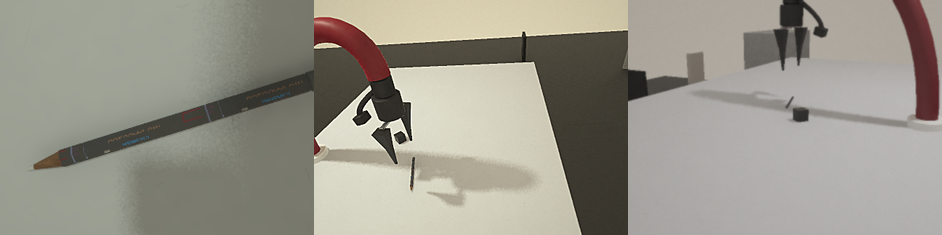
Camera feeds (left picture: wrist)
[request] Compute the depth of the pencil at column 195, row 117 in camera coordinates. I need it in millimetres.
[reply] 204 mm
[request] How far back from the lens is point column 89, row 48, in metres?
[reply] 0.201 m
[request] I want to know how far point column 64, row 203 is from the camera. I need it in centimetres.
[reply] 23.0 cm
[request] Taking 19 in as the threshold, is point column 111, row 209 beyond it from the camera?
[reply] no
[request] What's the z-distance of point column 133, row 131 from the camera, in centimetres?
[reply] 20.9 cm
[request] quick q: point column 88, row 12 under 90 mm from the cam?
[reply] no
